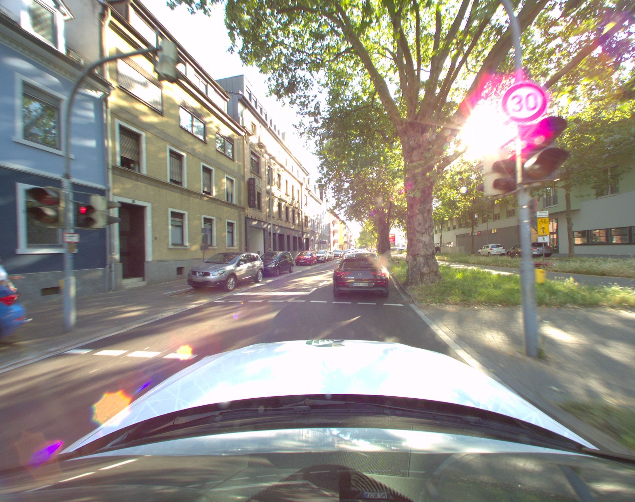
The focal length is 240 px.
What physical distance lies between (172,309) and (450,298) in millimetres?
8069

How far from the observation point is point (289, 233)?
3047 centimetres

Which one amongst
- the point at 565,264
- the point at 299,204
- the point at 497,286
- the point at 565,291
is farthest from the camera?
the point at 299,204

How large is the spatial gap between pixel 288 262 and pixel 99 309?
10.5 metres

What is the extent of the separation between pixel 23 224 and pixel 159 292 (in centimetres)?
421

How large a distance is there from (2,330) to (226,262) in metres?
7.56

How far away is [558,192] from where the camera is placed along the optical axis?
24100mm

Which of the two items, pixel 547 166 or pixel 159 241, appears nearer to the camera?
pixel 547 166

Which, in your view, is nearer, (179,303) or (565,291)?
(565,291)

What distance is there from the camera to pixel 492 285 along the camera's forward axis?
7.55 m

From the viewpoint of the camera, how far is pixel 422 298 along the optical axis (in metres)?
6.86

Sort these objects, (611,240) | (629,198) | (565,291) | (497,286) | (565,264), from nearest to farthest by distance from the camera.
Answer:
(565,291) < (497,286) < (565,264) < (629,198) < (611,240)

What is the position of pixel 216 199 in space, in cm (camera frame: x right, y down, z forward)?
(-720, -341, 1629)

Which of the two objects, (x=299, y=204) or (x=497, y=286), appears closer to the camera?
(x=497, y=286)

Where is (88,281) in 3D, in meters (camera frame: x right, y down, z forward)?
(-8.68, 1.17, 8.85)

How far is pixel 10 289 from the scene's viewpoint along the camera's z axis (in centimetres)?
422

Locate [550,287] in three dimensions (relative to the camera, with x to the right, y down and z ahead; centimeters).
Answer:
(654, 107, 681)

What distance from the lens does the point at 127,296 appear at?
8.74 meters

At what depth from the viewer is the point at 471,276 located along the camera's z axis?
9.85 metres

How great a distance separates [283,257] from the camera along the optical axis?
652 inches

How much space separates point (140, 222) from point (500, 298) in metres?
14.5

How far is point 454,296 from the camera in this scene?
22.2ft

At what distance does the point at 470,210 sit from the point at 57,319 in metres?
37.1
